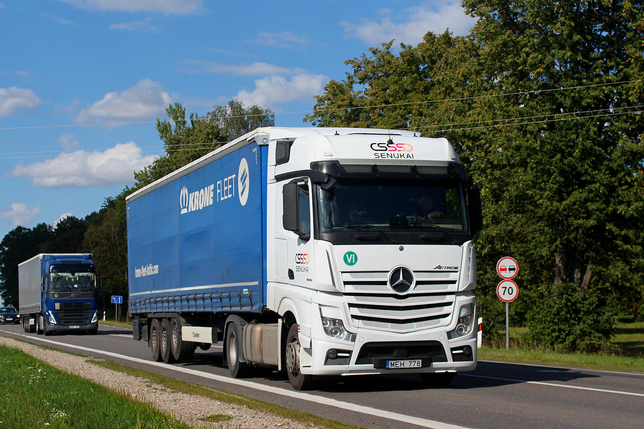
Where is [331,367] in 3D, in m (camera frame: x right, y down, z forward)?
(0.13, 2.06, 9.84)

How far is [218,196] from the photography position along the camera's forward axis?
45.8 ft

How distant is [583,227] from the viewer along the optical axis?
27219 mm

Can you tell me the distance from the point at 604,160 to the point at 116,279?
185ft

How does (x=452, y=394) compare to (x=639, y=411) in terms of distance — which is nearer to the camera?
(x=639, y=411)

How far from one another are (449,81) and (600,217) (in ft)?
36.2

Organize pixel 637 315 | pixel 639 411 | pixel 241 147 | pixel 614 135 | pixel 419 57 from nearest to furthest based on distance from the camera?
pixel 639 411, pixel 241 147, pixel 614 135, pixel 419 57, pixel 637 315

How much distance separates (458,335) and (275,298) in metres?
2.87

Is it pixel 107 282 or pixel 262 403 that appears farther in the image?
pixel 107 282

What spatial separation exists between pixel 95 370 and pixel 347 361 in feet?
22.6

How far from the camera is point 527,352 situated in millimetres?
19406

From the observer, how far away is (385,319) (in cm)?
998

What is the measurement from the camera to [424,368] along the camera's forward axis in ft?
33.1

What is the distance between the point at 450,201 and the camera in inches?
419

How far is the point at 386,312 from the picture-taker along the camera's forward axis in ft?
32.7

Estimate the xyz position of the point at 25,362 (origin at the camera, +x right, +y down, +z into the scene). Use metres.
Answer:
(-6.71, 3.36, 16.53)

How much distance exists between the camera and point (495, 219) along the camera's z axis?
1220 inches

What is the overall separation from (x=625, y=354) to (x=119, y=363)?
1858 centimetres

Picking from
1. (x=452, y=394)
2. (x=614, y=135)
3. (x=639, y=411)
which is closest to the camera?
(x=639, y=411)

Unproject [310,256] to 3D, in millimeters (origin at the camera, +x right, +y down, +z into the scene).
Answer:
(-161, 588, 10188)

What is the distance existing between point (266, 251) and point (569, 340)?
43.6 ft

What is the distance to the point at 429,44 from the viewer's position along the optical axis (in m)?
41.4

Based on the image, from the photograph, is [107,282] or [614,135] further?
[107,282]
